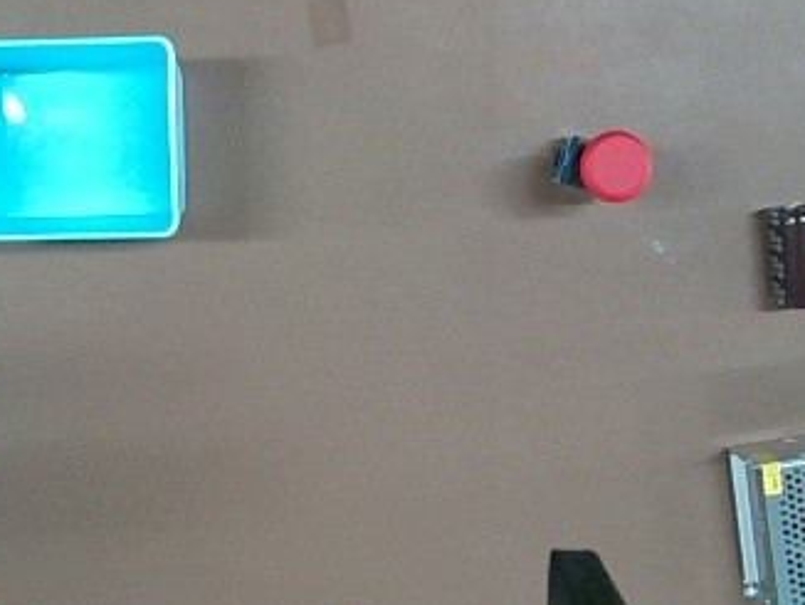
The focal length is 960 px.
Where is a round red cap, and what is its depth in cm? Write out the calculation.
Position in the image: (616, 161)
Edge pixels: (581, 166), (653, 166)
Apparent size = 653 - 581 = 72 px
Actual size: about 3.9 cm
Distance from the camera = focal length * actual size / apparent size = 960 * 3.9 / 72 = 52.0 cm
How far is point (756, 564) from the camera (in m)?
0.581
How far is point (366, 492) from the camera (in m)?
0.596
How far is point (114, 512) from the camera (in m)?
0.596
